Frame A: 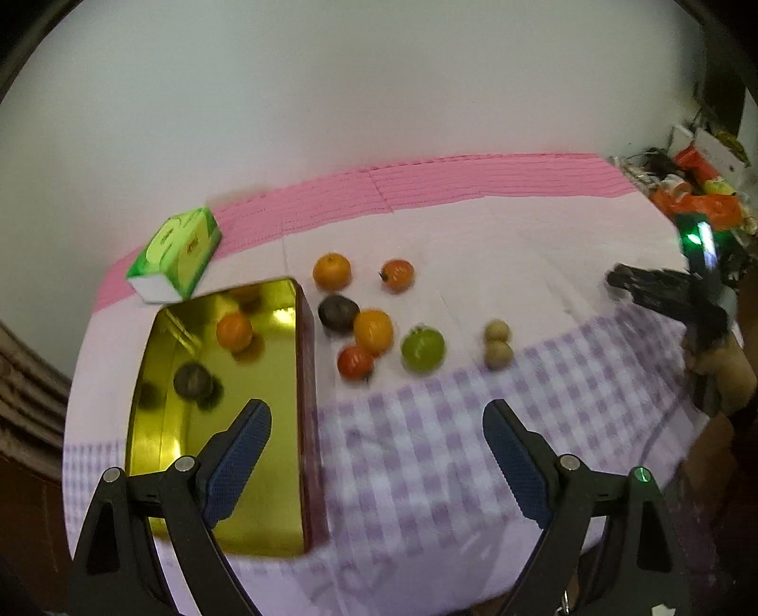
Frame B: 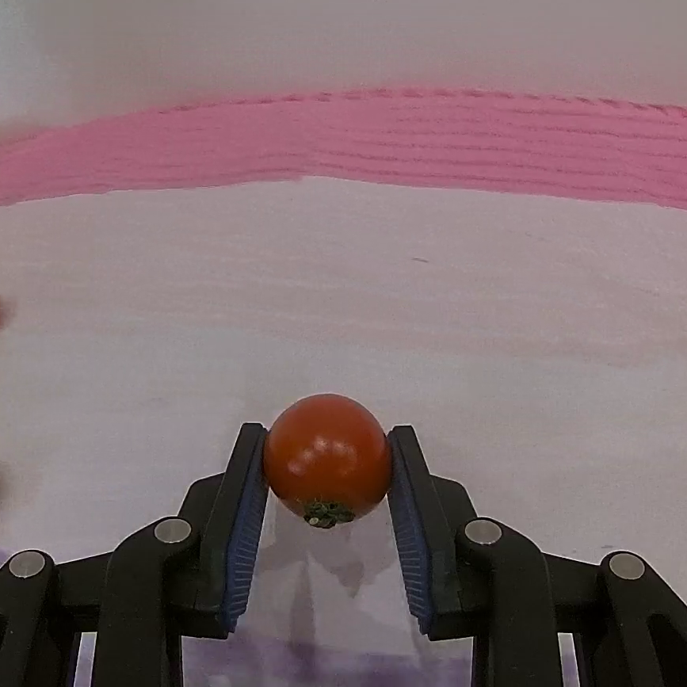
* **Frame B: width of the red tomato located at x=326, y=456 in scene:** 28 millimetres
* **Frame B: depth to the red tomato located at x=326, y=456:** 100 millimetres
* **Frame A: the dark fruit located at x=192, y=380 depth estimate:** 233 millimetres
